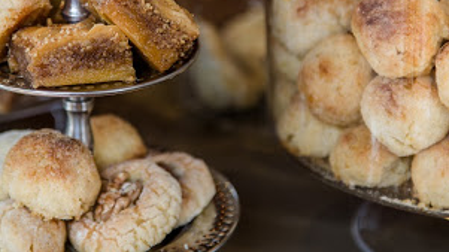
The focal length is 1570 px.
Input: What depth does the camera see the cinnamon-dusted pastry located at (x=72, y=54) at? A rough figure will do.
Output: 75 cm.
